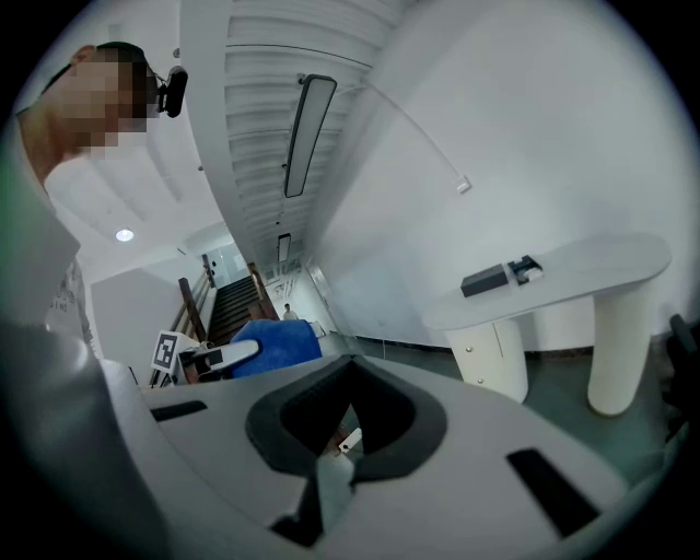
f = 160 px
camera-to-pixel [269, 286] distance - 4.56 metres
depth at pixel [445, 270] - 1.21 metres
pixel [423, 240] camera depth - 1.27 metres
pixel [333, 182] depth value - 1.96 metres
pixel [253, 251] observed depth - 2.77 metres
farthest of pixel [323, 225] and pixel [432, 276] - pixel [323, 225]
distance pixel [423, 240] to pixel [253, 251] - 2.81 metres
